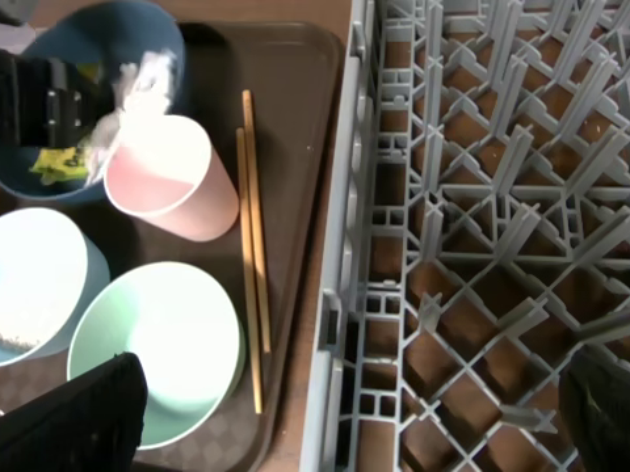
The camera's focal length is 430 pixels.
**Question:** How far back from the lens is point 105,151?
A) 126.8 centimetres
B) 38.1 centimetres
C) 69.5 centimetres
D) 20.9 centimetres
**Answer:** B

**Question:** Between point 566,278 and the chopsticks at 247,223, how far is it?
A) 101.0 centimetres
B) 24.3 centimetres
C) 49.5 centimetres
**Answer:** B

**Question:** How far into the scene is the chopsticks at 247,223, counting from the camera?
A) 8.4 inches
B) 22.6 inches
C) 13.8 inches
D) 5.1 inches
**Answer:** C

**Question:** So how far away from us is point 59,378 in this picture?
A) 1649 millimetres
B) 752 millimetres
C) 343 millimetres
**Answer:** C

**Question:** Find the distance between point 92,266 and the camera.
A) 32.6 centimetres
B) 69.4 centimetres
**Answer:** A

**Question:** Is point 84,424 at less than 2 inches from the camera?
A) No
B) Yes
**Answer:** A

